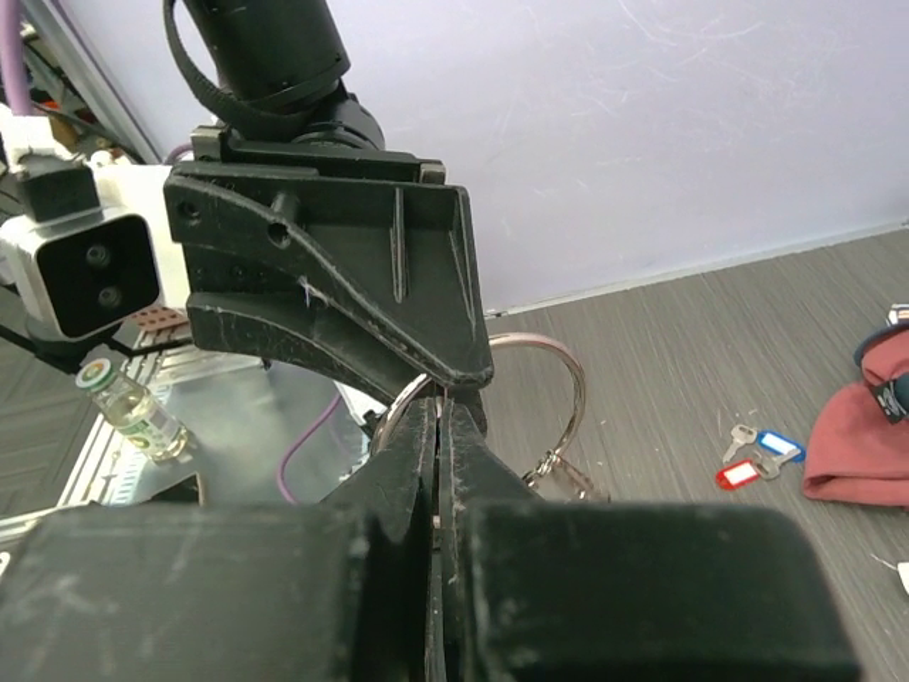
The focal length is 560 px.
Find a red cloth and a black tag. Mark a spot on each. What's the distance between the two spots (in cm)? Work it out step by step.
Red cloth: at (857, 462), depth ≈ 53.8 cm
Black tag: at (885, 394), depth ≈ 53.4 cm
Offset across the image ≈ 7.1 cm
Depth offset = 53.8 − 53.4 = 0.4 cm
Distance = √(offset across the image² + depth offset²) = √(7.1² + 0.4²) = 7.1 cm
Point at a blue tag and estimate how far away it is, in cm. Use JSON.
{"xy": [771, 441], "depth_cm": 60.0}
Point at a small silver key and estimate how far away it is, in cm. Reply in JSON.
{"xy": [743, 434], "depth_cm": 61.6}
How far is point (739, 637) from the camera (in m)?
0.030
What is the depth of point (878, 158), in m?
0.748
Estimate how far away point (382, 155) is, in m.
0.205
